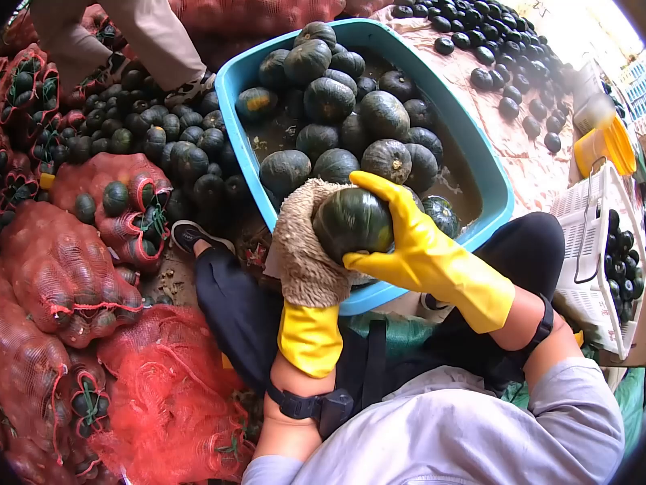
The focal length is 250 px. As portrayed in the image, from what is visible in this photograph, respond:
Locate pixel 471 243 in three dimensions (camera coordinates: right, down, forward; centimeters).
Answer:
(25.2, 0.2, 36.6)

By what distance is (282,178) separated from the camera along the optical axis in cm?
38.1

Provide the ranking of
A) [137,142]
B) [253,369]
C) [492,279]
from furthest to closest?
1. [137,142]
2. [253,369]
3. [492,279]

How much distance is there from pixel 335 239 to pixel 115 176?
725 millimetres

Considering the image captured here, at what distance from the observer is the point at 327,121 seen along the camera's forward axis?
41.5 cm

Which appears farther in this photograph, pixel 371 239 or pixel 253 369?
pixel 253 369

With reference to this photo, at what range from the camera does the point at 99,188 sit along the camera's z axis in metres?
0.512

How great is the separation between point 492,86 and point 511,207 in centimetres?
72.9

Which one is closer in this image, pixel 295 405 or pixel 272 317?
pixel 295 405

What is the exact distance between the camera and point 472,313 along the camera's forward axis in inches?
9.31

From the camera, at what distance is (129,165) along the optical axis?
0.560 meters

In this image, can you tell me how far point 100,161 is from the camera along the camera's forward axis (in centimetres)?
54.3

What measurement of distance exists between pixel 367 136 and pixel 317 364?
1.127 feet

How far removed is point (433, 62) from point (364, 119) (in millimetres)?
729

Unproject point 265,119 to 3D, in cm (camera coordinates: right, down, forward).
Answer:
(-12.5, -27.1, 49.0)

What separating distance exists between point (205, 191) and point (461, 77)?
1031 millimetres

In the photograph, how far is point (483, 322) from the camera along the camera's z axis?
9.13 inches

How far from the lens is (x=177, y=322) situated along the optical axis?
64.7cm

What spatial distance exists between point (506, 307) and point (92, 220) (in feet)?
3.121

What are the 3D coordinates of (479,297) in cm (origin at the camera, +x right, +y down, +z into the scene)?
(17.0, 6.0, 22.6)

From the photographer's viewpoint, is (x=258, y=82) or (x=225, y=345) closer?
(x=225, y=345)

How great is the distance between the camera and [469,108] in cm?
70.7

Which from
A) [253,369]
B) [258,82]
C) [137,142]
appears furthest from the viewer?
[137,142]
